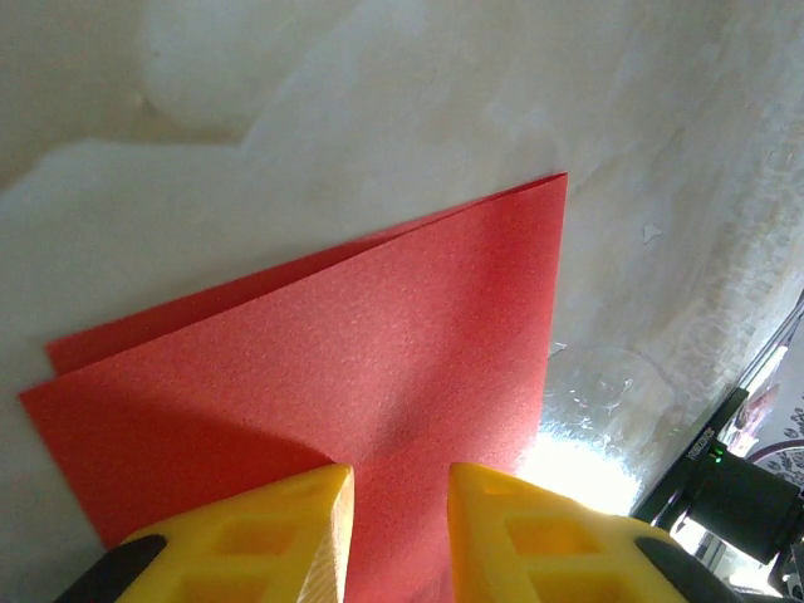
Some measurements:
[INFO] the red sheet @ (378, 341) lateral position vs fingertips (centimetres; use signs: + is right): -0.3
[INFO] the green light @ (719, 459) left or right of hand: right
[INFO] forward gripper travel left to the green light @ (719, 459) (centimetres): 21.5
